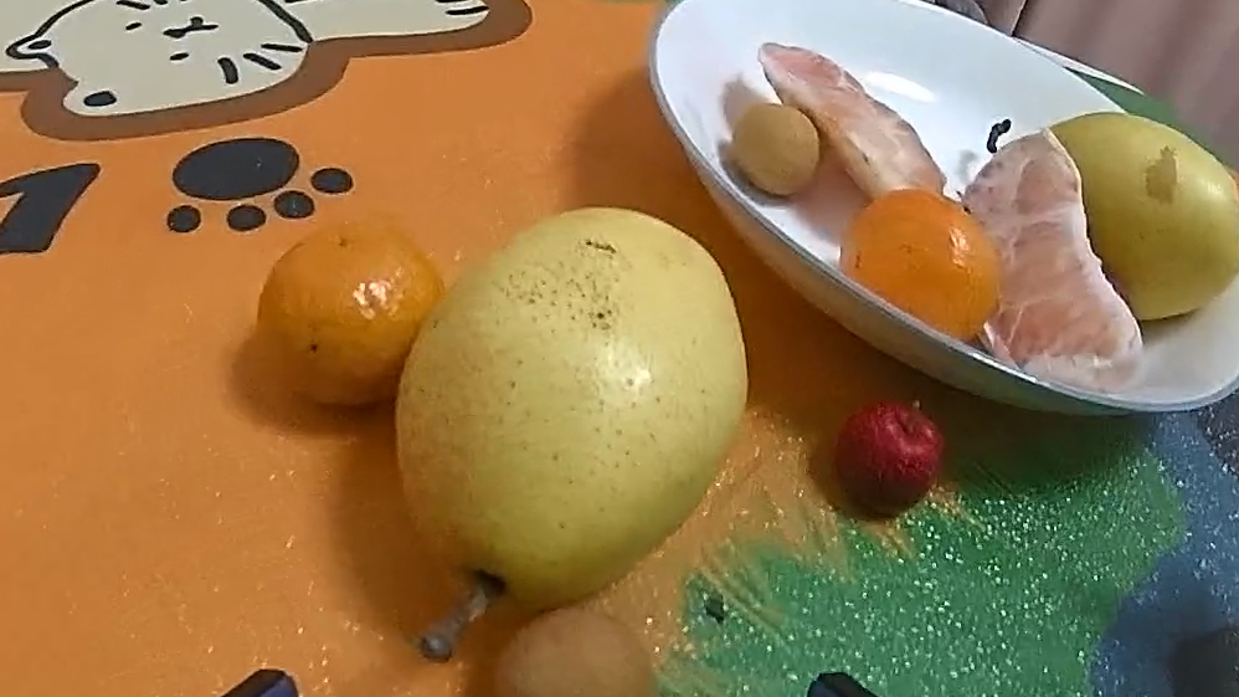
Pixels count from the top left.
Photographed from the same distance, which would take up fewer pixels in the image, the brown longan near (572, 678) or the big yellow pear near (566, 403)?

the brown longan

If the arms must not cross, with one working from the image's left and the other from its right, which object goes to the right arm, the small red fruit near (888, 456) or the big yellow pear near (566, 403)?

the small red fruit

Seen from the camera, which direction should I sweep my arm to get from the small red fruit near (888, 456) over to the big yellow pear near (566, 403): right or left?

left

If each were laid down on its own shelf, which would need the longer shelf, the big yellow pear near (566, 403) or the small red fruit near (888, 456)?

the big yellow pear

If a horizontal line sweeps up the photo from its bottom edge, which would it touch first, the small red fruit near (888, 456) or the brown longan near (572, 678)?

the brown longan

